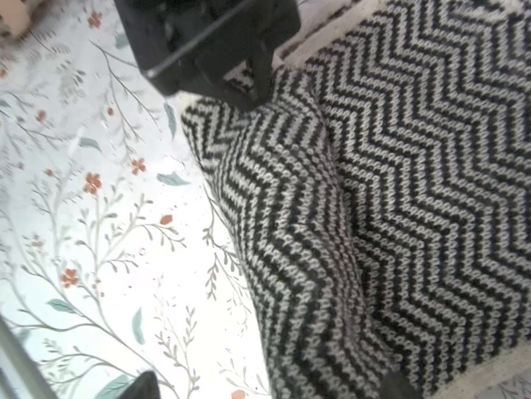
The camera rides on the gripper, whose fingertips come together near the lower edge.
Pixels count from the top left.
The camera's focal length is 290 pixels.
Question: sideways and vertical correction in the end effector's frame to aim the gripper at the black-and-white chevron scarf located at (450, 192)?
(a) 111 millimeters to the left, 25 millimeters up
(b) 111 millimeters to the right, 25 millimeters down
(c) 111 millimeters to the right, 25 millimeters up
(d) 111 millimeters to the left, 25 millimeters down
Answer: c

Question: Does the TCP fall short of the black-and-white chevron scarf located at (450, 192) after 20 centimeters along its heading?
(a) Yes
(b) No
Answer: b

